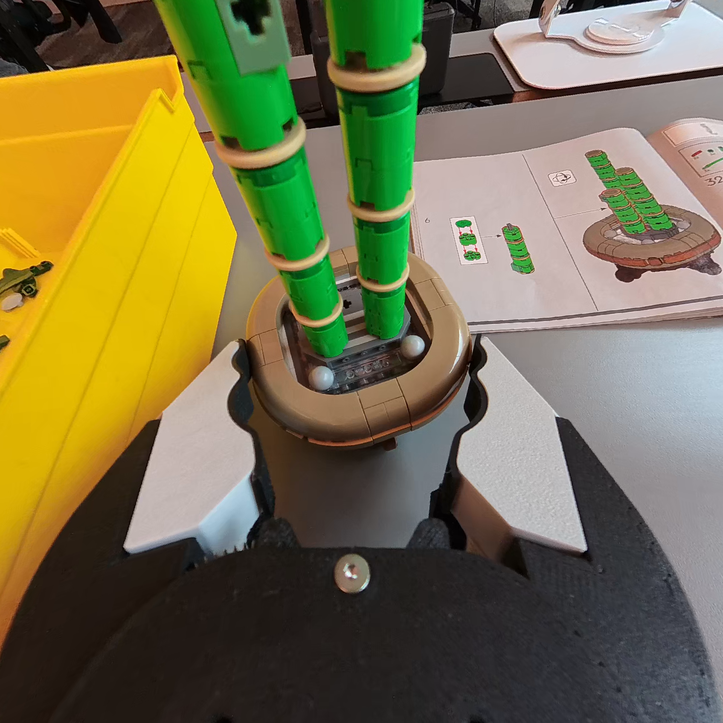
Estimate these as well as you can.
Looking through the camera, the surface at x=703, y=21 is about 33 centimetres away.
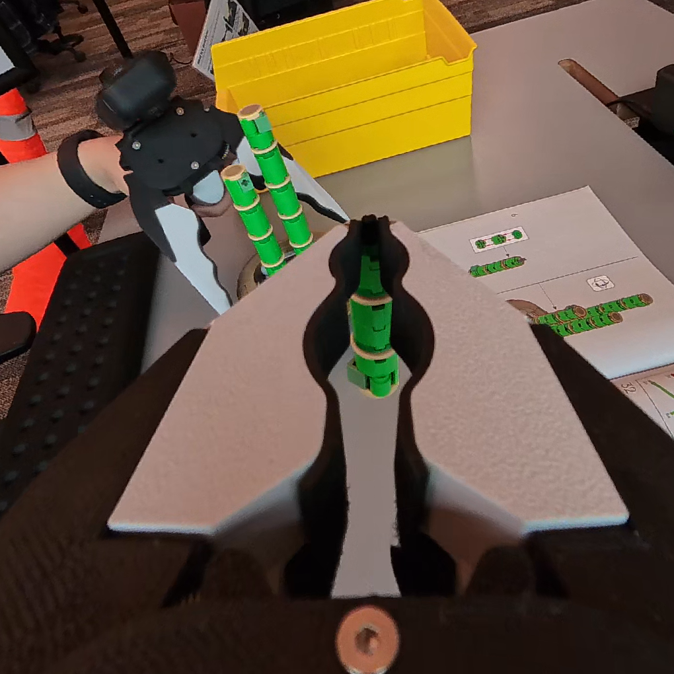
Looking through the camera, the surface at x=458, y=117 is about 53 centimetres away.
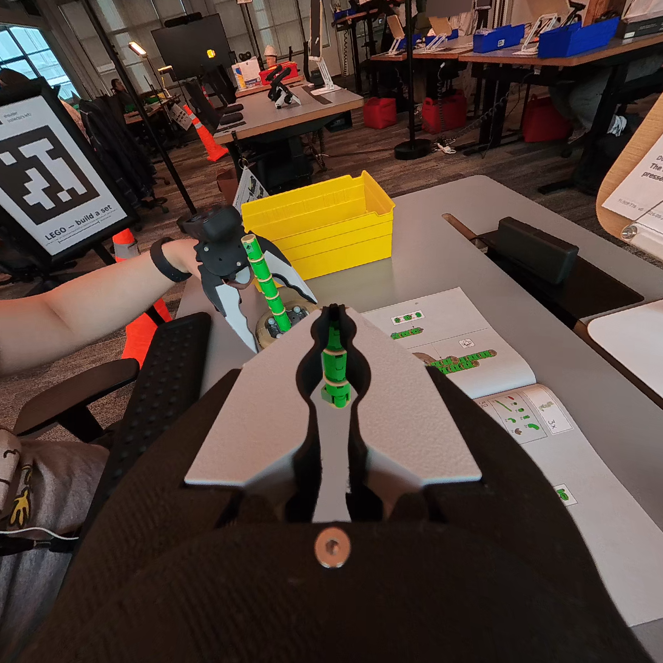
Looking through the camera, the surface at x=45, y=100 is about 65 centimetres away.
